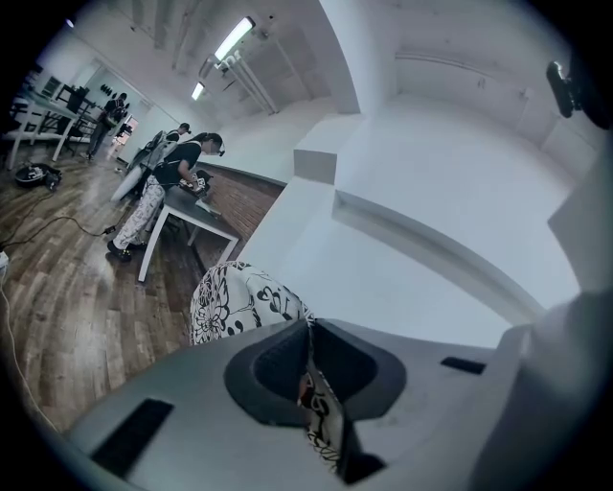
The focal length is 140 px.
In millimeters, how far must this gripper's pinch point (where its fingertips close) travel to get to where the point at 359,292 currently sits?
794

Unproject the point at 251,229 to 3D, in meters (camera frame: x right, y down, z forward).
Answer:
(-0.588, -0.170, 1.415)

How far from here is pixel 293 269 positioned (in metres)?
0.987

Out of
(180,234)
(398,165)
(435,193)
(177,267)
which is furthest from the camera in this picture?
(180,234)

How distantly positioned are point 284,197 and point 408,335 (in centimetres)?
121.3

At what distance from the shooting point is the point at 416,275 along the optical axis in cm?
70.5

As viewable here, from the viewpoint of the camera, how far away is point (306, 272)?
39.00 inches

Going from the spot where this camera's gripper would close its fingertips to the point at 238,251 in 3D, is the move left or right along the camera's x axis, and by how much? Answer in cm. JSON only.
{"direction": "left", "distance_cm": 73.3}

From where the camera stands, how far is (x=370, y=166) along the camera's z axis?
2.820 ft

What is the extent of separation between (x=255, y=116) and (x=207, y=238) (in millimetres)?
2783

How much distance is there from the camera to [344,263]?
35.66 inches

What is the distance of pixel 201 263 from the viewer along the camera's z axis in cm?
165.5

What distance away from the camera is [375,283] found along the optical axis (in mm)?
790

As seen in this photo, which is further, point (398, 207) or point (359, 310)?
point (359, 310)

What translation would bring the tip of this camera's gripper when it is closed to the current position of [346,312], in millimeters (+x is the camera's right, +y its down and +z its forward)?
(216, 342, 699)

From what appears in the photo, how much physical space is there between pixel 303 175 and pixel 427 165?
87.1 cm

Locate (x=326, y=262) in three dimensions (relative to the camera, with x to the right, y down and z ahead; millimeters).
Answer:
(116, 107, 957)

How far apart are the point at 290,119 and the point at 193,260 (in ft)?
7.881

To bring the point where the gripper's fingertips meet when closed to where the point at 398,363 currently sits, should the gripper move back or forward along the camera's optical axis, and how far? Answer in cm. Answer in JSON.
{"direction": "back", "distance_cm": 5.8}

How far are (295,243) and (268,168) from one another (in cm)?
101.8

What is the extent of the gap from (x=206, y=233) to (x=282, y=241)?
1568mm

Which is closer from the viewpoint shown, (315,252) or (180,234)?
(315,252)

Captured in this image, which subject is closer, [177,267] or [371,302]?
[371,302]

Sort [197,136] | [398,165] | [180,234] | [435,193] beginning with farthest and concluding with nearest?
[180,234]
[197,136]
[398,165]
[435,193]

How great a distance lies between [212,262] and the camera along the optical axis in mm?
1541

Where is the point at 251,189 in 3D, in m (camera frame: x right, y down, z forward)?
(-0.712, -0.707, 1.656)

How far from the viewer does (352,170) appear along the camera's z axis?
0.905 metres
